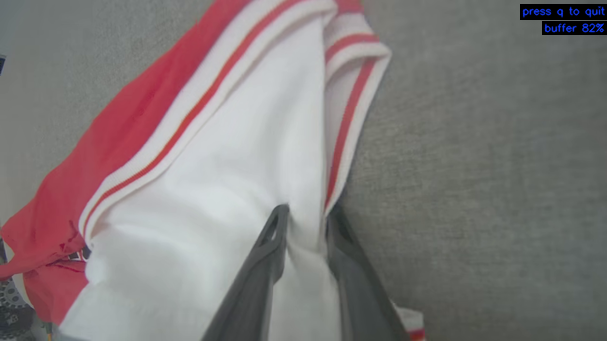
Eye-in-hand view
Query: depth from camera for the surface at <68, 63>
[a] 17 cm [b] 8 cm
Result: a
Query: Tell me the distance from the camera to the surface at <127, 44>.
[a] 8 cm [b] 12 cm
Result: b
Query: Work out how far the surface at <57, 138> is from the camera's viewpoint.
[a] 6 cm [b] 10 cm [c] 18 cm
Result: c
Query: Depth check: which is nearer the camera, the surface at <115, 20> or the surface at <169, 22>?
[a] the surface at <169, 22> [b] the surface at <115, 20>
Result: a
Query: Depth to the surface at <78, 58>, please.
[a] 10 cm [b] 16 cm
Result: b
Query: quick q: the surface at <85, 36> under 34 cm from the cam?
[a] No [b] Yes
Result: b
